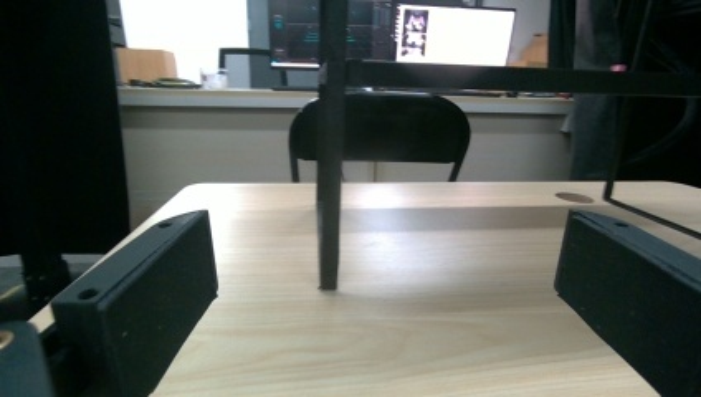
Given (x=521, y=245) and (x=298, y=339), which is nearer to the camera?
(x=298, y=339)

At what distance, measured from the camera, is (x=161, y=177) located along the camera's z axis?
58.99 inches

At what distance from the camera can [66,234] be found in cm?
114.3

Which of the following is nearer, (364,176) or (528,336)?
(528,336)

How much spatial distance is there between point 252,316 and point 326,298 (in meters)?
0.055

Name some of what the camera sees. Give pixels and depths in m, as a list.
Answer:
- shelf leg (328, 166): 0.235 m
- black chair (377, 136): 0.841 m

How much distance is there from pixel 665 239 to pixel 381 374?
378 mm

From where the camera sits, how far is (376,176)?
1489mm

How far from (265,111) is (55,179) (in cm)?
74.8

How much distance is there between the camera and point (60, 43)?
104.4cm

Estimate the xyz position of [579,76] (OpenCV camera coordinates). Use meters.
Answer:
(0.159, -0.085, 0.248)

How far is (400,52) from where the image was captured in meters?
1.829

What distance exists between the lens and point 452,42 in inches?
71.91

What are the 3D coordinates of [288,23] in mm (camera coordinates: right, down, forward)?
(-297, -847, 1732)

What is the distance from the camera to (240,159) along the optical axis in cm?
153.2

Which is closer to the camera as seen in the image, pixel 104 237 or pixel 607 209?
pixel 607 209

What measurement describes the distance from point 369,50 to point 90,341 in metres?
1.925

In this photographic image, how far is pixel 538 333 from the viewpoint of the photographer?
23.5cm
